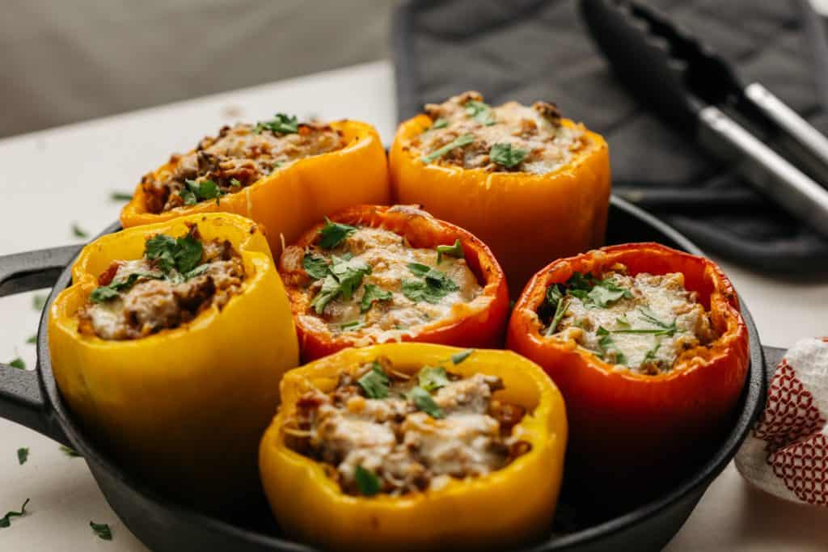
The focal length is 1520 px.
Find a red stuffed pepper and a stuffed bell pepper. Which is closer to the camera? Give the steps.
Red stuffed pepper: pixel (391, 283), depth: about 52.4 cm
Stuffed bell pepper: pixel (178, 350), depth: about 46.5 cm
Compare the depths: 46.5 < 52.4
Answer: stuffed bell pepper
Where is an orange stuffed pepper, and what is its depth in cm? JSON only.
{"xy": [268, 175], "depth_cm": 55.5}
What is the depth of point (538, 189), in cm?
55.6
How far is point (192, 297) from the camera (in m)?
0.48
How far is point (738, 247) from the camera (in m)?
0.68
